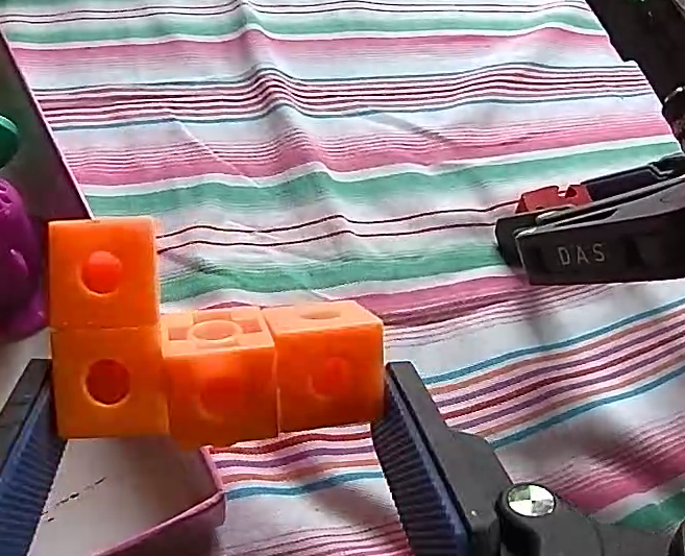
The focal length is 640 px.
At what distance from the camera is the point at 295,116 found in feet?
0.971

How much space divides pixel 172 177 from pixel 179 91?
63mm

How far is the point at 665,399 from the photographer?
9.43 inches

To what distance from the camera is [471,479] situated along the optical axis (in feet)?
0.283

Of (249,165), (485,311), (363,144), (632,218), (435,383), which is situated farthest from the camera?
(363,144)

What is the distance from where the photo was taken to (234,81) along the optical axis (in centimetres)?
31.5

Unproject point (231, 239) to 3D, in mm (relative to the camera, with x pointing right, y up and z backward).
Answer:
(-43, 15, -247)

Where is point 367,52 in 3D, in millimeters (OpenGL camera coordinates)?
(17, 129, -356)

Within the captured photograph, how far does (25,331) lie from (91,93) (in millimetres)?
139

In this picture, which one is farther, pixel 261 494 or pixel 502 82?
pixel 502 82

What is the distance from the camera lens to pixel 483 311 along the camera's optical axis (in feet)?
0.825

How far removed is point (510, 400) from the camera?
0.744ft

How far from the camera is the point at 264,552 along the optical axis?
0.176 m

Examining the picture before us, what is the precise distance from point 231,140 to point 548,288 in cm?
15.7

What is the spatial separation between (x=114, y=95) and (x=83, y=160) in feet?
0.158

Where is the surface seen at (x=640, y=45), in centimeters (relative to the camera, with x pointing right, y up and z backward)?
(8.8, 6.2, -16.0)

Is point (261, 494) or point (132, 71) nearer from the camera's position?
point (261, 494)

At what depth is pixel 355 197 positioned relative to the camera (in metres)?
0.279

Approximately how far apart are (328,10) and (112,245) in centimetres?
31.3

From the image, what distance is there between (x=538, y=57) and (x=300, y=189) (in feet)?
0.691

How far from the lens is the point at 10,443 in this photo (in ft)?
0.270

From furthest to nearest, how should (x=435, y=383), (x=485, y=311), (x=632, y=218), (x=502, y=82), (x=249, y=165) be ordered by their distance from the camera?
1. (x=502, y=82)
2. (x=249, y=165)
3. (x=485, y=311)
4. (x=435, y=383)
5. (x=632, y=218)
